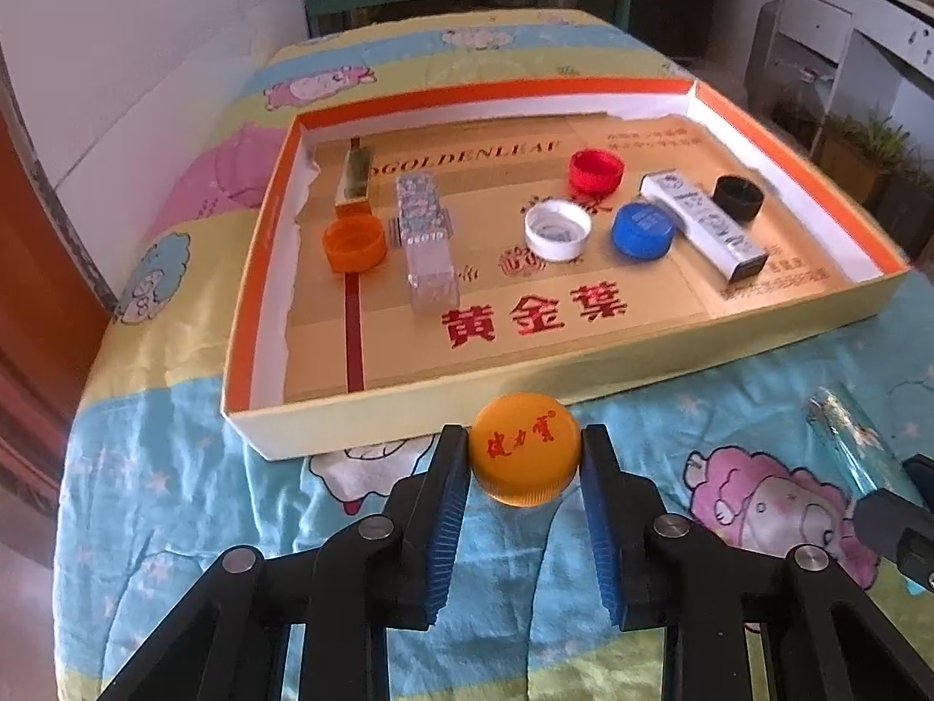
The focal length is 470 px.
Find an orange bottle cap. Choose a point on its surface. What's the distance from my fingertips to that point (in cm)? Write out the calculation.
Where the fingertips would meet: pixel (526, 439), depth ≈ 13.1 cm
Orange bottle cap: pixel (525, 451), depth ≈ 11.3 cm
Ahead = object depth − fingertip depth = 11.3 − 13.1 = -1.8 cm
Right of the fingertips ≈ 0.0 cm
Down from the fingertips ≈ -0.2 cm
Straight-line distance = √(ahead² + right² + down²) = √((-1.8)² + 0.0² + (-0.2)²) = 1.8 cm
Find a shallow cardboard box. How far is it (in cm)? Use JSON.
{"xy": [402, 417], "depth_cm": 13.8}
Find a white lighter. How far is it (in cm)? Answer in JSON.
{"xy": [709, 227], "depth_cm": 21.5}
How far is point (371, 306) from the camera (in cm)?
19.0
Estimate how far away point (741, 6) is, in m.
1.765
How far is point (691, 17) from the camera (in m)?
1.877
